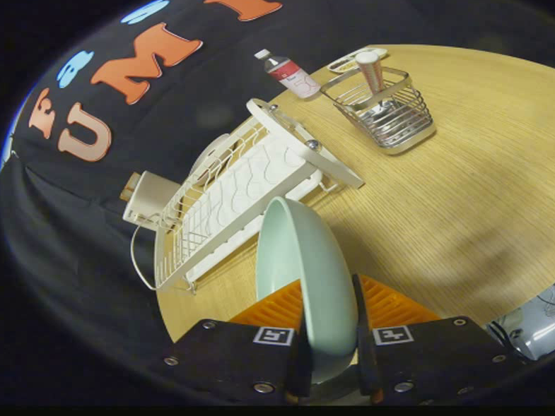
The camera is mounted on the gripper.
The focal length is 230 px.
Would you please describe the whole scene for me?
A wood-grain table holds a white dish rack, a metal wire basket and a clear bottle with a red and white label. In the foreground, a gripper with orange fingers grasps a pale green bowl. Behind the table hangs a dark cloth decorated with orange and blue letters.
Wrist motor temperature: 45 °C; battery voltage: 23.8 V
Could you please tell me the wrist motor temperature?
It is 45 °C.
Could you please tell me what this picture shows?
A gripper is holding a pale green bowl near a white dish rack on a wooden table, with a bottle and a metal basket further back.
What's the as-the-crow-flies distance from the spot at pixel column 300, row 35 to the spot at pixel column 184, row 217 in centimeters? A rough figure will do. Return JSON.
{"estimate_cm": 71}
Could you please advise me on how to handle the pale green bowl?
Keep a steady, gentle grip on its rim so it doesn't slip or get squeezed too hard.
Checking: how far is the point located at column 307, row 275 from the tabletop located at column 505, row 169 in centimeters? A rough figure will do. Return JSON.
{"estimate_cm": 22}
